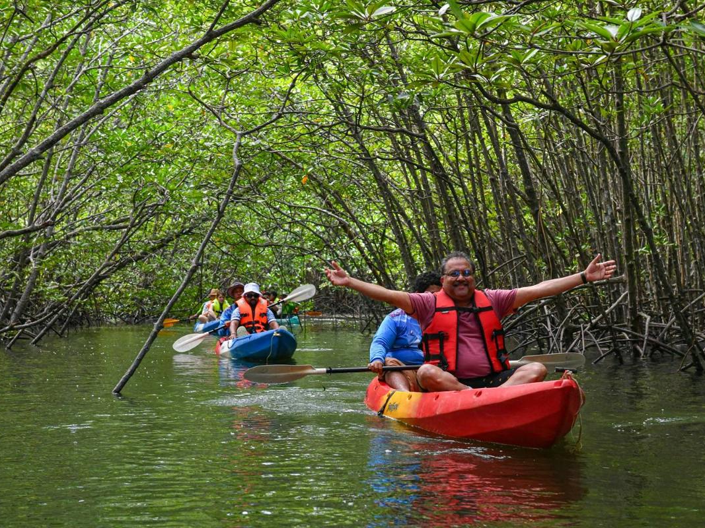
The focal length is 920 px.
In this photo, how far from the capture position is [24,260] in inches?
503

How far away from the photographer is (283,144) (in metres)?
10.6

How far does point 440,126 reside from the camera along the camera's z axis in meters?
10.6

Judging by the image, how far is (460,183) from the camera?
32.8 ft

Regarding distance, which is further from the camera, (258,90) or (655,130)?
(258,90)

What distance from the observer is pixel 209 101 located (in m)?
11.7

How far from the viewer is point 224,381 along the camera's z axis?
9165 mm

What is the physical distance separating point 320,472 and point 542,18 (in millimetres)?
3034

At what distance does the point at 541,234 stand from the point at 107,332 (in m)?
11.7

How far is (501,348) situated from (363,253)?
796 centimetres

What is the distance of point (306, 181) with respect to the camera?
1169cm

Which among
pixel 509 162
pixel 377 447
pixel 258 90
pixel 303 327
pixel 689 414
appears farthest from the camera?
pixel 303 327

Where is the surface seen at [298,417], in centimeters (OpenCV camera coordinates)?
(-38, 109, 653)

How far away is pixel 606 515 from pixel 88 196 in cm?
1026

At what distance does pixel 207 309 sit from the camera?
56.7 ft

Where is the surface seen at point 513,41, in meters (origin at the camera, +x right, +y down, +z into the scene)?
(1.00, -1.39, 5.70)

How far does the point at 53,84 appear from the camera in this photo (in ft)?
32.3

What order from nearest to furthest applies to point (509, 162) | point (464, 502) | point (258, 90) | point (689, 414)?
point (464, 502) → point (689, 414) → point (258, 90) → point (509, 162)

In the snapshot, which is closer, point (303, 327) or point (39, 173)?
point (39, 173)

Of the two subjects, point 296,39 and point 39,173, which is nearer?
point 296,39

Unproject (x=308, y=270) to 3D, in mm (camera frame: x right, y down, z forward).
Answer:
(-1361, 217, 28651)

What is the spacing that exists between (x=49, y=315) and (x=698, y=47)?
9.27m

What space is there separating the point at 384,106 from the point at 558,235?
2.52 meters
